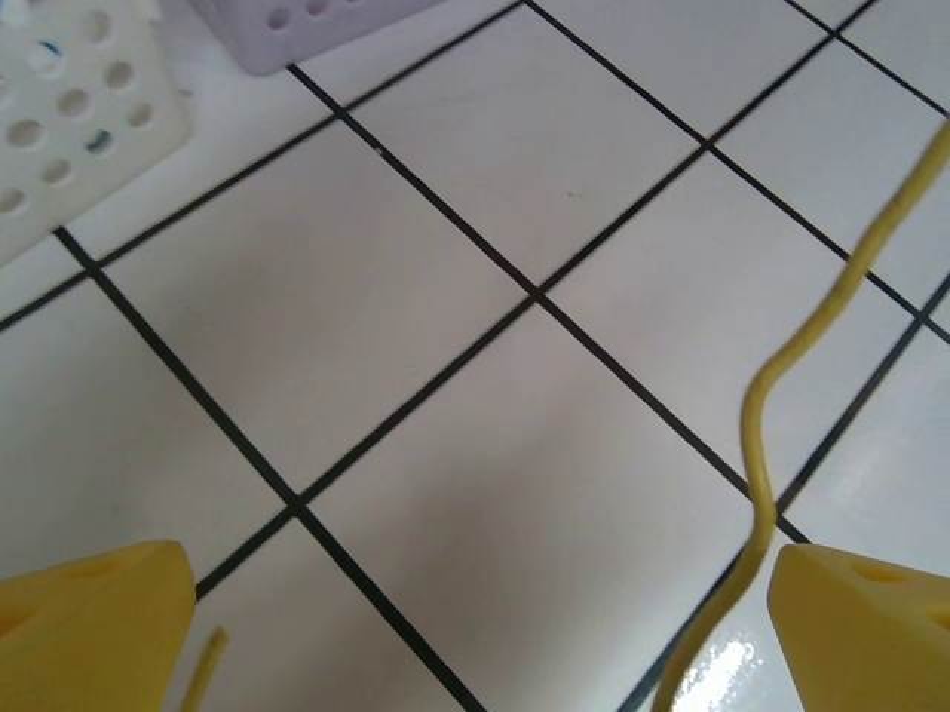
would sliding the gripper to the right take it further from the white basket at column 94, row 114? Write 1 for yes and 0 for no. 1
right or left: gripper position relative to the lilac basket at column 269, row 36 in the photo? right
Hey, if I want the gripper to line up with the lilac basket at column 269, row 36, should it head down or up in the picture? up
